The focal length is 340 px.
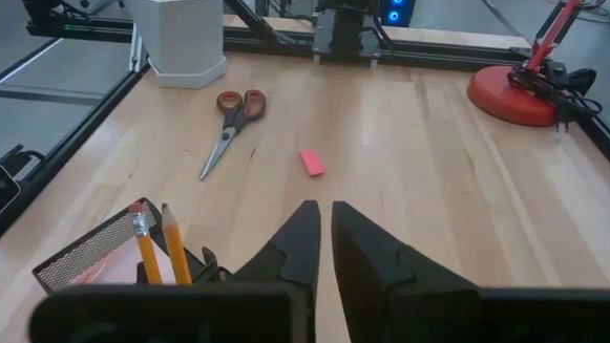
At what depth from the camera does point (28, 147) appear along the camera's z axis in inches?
15.45

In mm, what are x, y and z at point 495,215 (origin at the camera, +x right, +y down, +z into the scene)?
(217, 51, 397)

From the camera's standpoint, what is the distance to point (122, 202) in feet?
1.238

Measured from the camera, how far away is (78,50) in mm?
2509

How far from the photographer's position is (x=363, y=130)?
0.499 metres

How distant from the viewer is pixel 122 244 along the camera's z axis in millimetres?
317

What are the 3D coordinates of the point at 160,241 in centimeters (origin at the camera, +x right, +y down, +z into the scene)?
(-14.3, 6.9, 33.1)

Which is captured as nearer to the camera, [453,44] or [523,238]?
[523,238]

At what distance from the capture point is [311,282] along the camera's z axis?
62mm

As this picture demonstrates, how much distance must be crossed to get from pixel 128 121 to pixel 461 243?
1.525ft

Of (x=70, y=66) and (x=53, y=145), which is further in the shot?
(x=70, y=66)

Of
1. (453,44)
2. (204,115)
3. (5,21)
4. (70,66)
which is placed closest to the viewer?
(204,115)

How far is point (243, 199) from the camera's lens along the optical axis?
0.392 meters

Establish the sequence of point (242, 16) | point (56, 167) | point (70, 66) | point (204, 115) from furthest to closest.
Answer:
point (70, 66) → point (242, 16) → point (204, 115) → point (56, 167)

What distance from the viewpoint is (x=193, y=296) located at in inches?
1.41

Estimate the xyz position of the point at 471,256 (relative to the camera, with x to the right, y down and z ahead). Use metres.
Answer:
(0.171, 0.087, 0.355)

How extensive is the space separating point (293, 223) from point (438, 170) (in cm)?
39.9

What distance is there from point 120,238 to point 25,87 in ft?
8.177

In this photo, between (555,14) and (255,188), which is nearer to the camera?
(255,188)

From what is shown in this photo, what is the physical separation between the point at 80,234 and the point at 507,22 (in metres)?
3.775

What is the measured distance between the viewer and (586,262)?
357 millimetres

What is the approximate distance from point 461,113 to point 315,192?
0.969 ft

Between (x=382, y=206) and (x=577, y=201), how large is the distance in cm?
24.0
